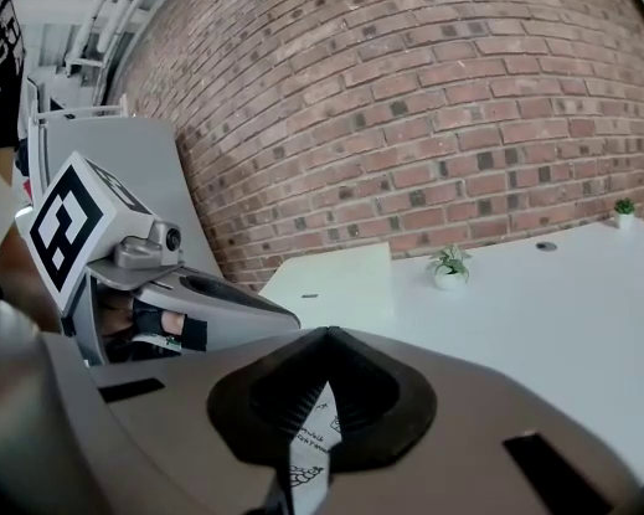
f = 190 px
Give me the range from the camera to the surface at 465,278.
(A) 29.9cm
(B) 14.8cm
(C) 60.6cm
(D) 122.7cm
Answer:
A
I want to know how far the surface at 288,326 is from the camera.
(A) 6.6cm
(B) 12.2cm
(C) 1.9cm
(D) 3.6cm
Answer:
B
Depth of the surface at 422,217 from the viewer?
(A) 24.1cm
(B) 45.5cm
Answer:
B
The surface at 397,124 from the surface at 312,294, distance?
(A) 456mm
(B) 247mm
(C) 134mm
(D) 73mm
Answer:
A
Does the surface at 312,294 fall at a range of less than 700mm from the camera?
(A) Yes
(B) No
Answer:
A
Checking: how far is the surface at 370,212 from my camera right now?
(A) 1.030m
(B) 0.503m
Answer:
B
